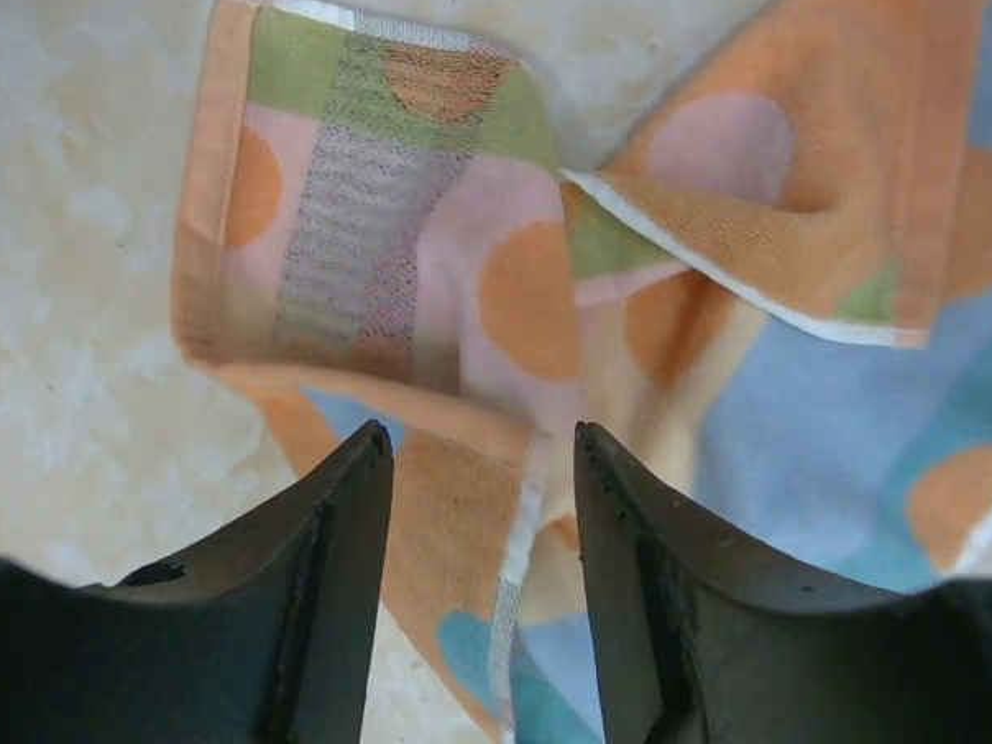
How far ahead of the fingertips is the towel at pixel [835, 293], measured along the gripper's pointing direction? (Unit: cm)
about 5.4 centimeters
How far must I translate sideways so my jaws align with the towel at pixel [835, 293]? (Unit: cm)
9.6 centimeters to the right
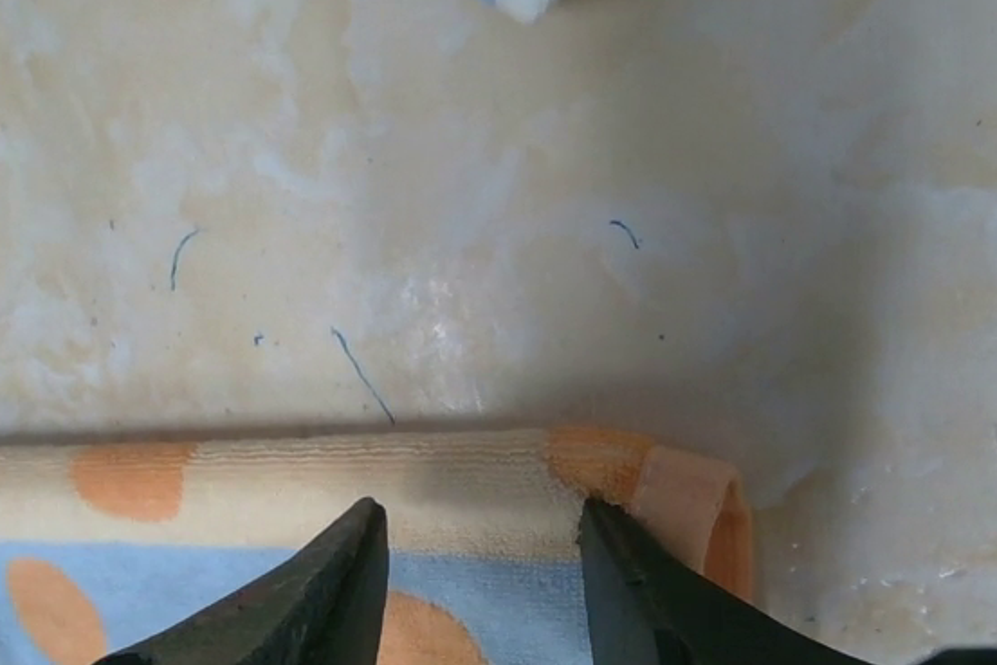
How far ahead of the fingertips is the towel at pixel [2, 559], measured along the gripper's pointing direction? (Unit: cm)
about 4.1 centimeters
How far must I translate sideways so my jaws align with the towel at pixel [2, 559]? (Unit: cm)
15.7 centimeters to the left
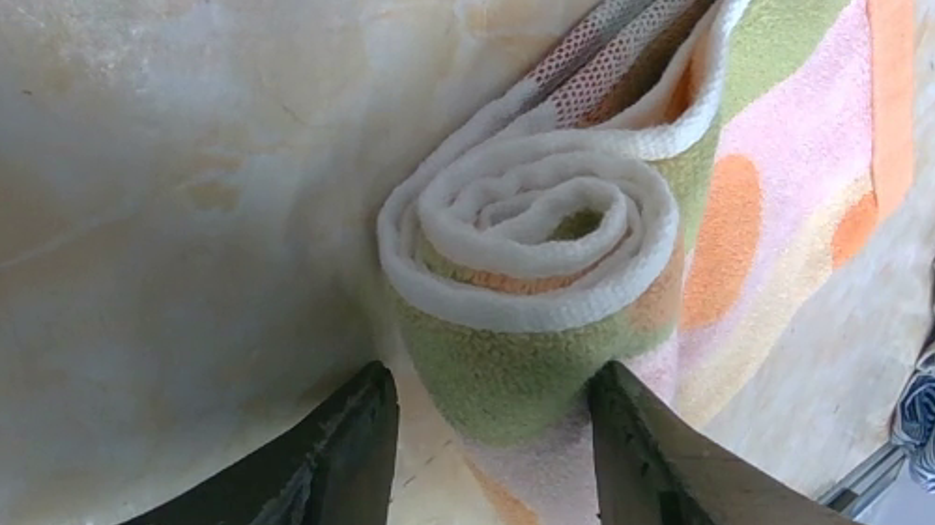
How far ahead of the fingertips is the orange-spotted towel at pixel [625, 221], measured along the gripper's pointing direction? (Unit: cm)
about 0.6 centimeters
How far must I translate sideways so my jaws align with the orange-spotted towel at pixel [625, 221]? (Unit: cm)
2.1 centimeters to the right
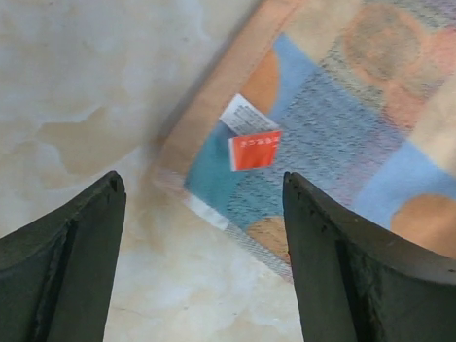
How far ahead of the fingertips is the towel at pixel [414, 60], measured along the gripper's pointing direction? (Unit: cm)
about 8.5 centimeters
How far must I translate sideways so my jaws align with the towel at pixel [414, 60]? (Unit: cm)
11.0 centimeters to the right
